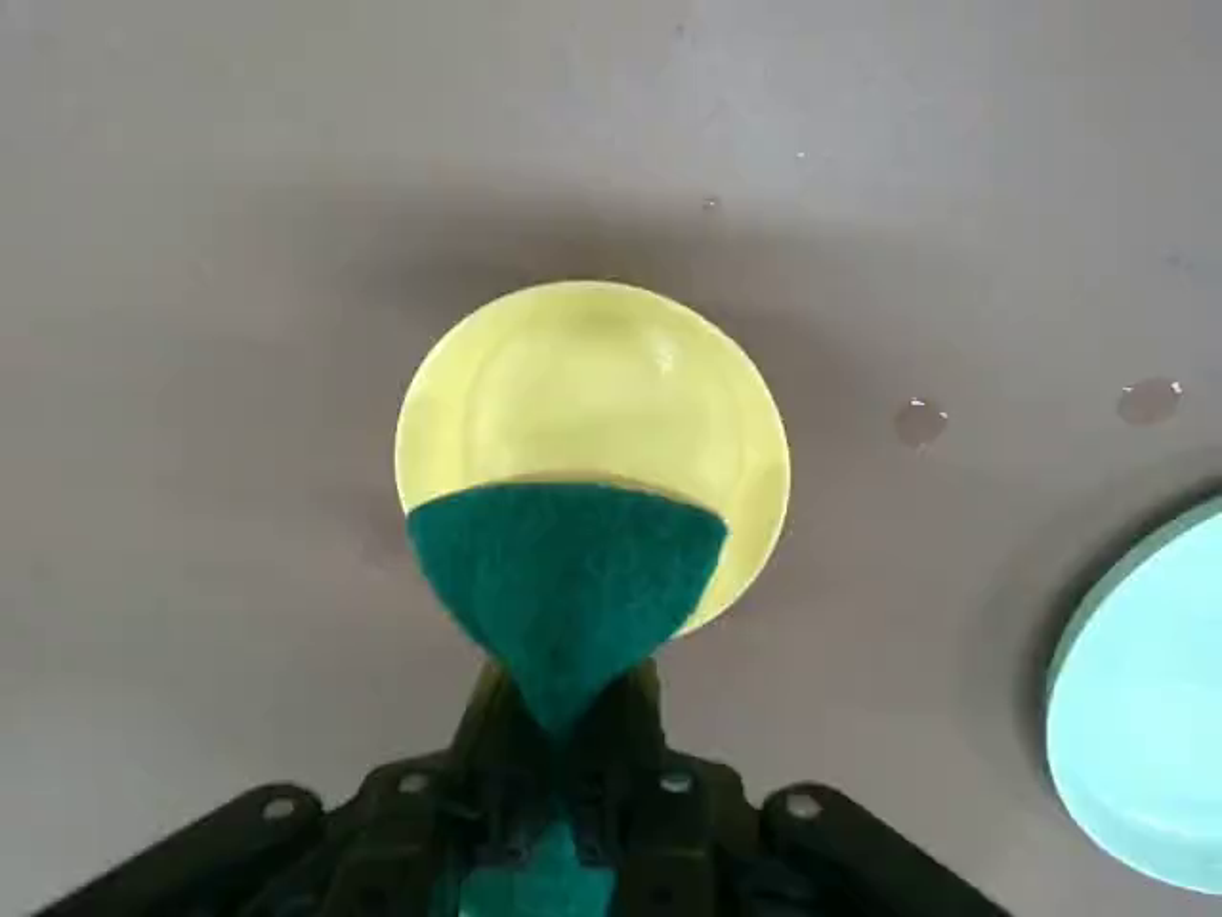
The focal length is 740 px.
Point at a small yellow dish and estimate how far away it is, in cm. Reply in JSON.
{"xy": [592, 392], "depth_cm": 24.9}
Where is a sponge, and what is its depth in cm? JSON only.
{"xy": [566, 583], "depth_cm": 12.8}
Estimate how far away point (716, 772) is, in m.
0.109
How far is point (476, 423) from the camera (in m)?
0.246
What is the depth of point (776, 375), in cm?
25.2
